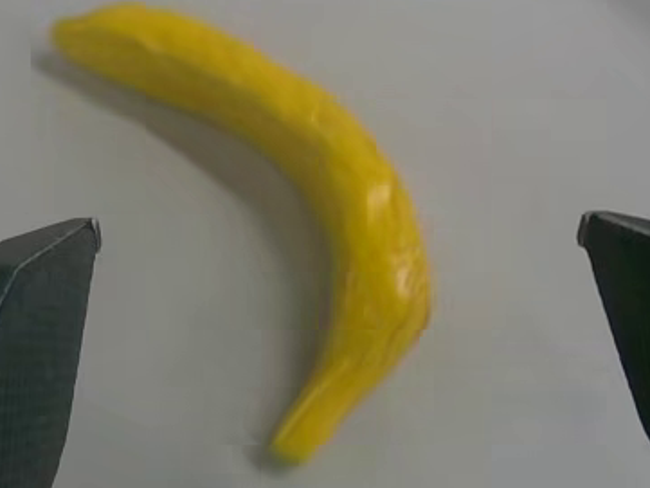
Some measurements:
Seen from the camera, which is farther off, point (368, 303) or point (272, 150)?
Point (272, 150)
I want to know how far point (45, 51) is from the camera.
About 8.5 inches
Estimate depth: the banana located at (281, 141).
About 7.8 inches
Please report the distance between the lens and point (305, 474).
About 6.6 inches
